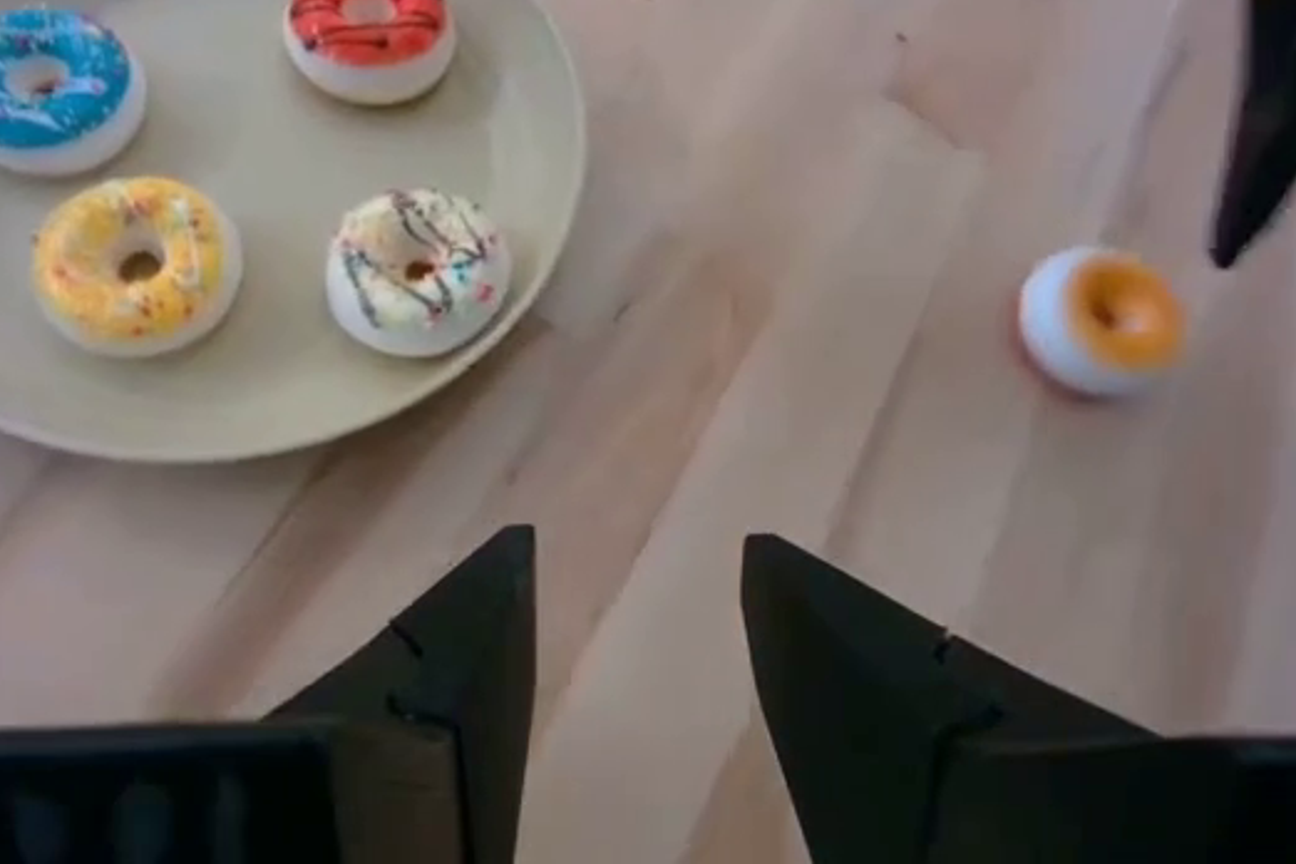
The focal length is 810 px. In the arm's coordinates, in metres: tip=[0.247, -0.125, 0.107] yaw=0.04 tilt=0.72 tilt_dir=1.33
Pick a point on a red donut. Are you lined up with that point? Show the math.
Red donut: at (368, 28)
Going straight down, the gripper lands at: (509, 640)
Offset right in the image ≈ -0.053 m
Offset up in the image ≈ 0.177 m
Image right, in the arm's axes = (cos(yaw), sin(yaw)) = (cos(0.04), sin(0.04)) = (0.999, 0.040)
Image up, in the arm's axes = (-sin(yaw), cos(yaw)) = (-0.040, 0.999)
Move = offset right · image right + offset up · image up = -0.053 · (0.999, 0.040) + 0.177 · (-0.040, 0.999) = (-0.060, 0.175) m
New position = tip + move = (0.247, -0.125) + (-0.060, 0.175) = (0.187, 0.050) m
Length of the move = √((-0.060)² + 0.175²) = 0.185 m
Lined up (within 0.02 m)? 0.185 ≥ 0.02, so no
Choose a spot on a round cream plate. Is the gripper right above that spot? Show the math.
Round cream plate: at (525, 197)
Going straight down, the gripper lands at: (509, 640)
Offset right in the image ≈ -0.002 m
Offset up in the image ≈ 0.132 m
Image right, in the arm's axes = (cos(yaw), sin(yaw)) = (cos(0.04), sin(0.04)) = (0.999, 0.040)
Image up, in the arm's axes = (-sin(yaw), cos(yaw)) = (-0.040, 0.999)
Move = offset right · image right + offset up · image up = -0.002 · (0.999, 0.040) + 0.132 · (-0.040, 0.999) = (-0.007, 0.132) m
New position = tip + move = (0.247, -0.125) + (-0.007, 0.132) = (0.240, 0.007) m
Length of the move = √((-0.007)² + 0.132²) = 0.132 m
Lined up (within 0.02 m)? 0.132 ≥ 0.02, so no
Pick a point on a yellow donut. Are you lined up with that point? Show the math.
Yellow donut: at (137, 259)
Going straight down, the gripper lands at: (509, 640)
Offset right in the image ≈ -0.109 m
Offset up in the image ≈ 0.100 m
Image right, in the arm's axes = (cos(yaw), sin(yaw)) = (cos(0.04), sin(0.04)) = (0.999, 0.040)
Image up, in the arm's axes = (-sin(yaw), cos(yaw)) = (-0.040, 0.999)
Move = offset right · image right + offset up · image up = -0.109 · (0.999, 0.040) + 0.100 · (-0.040, 0.999) = (-0.113, 0.096) m
New position = tip + move = (0.247, -0.125) + (-0.113, 0.096) = (0.134, -0.029) m
Length of the move = √((-0.113)² + 0.096²) = 0.148 m
Lined up (within 0.02 m)? 0.148 ≥ 0.02, so no
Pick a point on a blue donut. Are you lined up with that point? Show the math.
Blue donut: at (40, 83)
Going straight down, the gripper lands at: (509, 640)
Offset right in the image ≈ -0.141 m
Offset up in the image ≈ 0.149 m
Image right, in the arm's axes = (cos(yaw), sin(yaw)) = (cos(0.04), sin(0.04)) = (0.999, 0.040)
Image up, in the arm's axes = (-sin(yaw), cos(yaw)) = (-0.040, 0.999)
Move = offset right · image right + offset up · image up = -0.141 · (0.999, 0.040) + 0.149 · (-0.040, 0.999) = (-0.147, 0.143) m
New position = tip + move = (0.247, -0.125) + (-0.147, 0.143) = (0.100, 0.018) m
Length of the move = √((-0.147)² + 0.143²) = 0.205 m
Lined up (within 0.02 m)? 0.205 ≥ 0.02, so no
